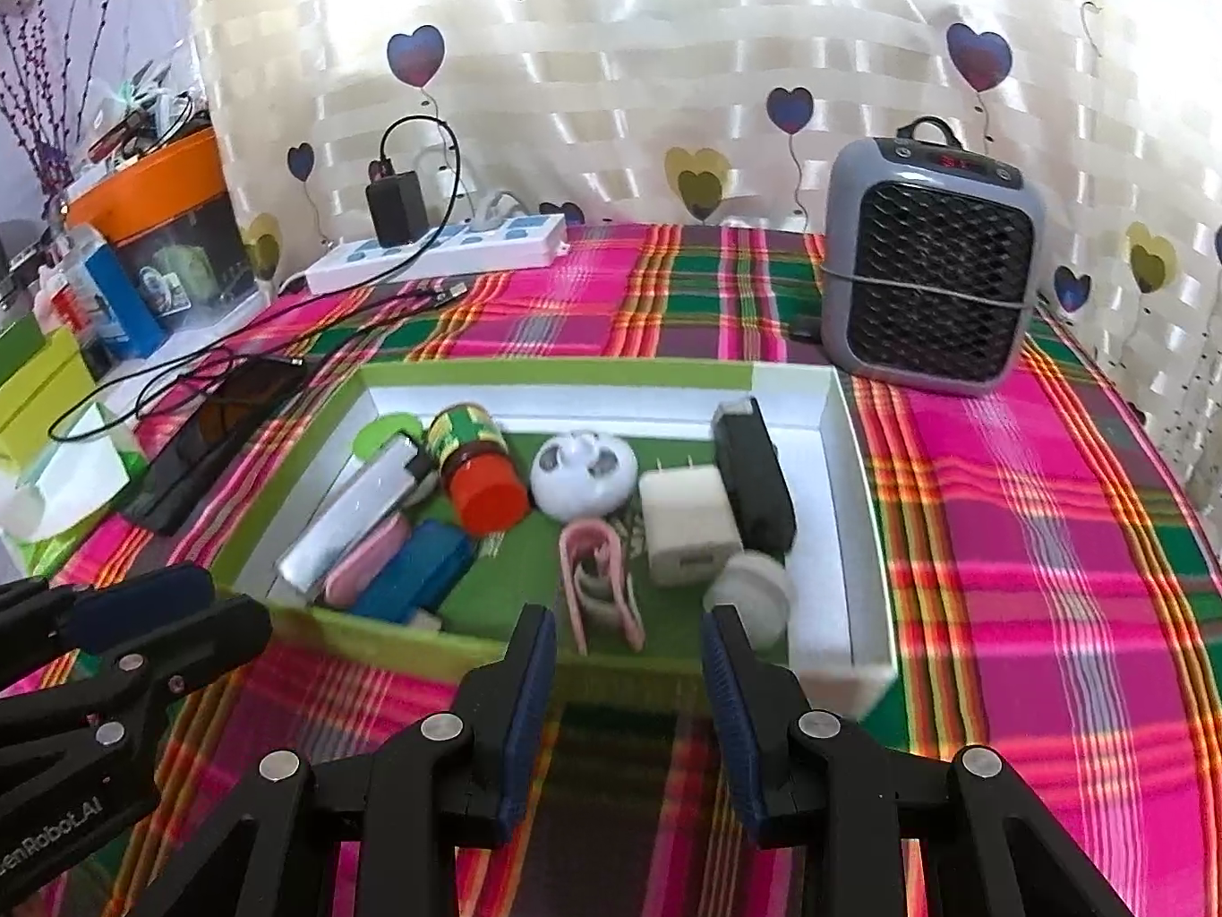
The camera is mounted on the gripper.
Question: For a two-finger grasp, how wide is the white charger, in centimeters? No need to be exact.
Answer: 3 cm.

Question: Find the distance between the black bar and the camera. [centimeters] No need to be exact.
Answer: 19 cm.

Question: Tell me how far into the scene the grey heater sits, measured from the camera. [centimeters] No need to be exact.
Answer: 22 cm.

